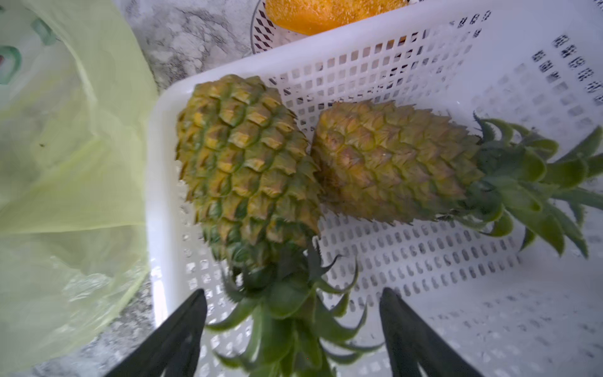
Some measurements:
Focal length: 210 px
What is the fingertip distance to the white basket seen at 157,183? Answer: About 128mm.
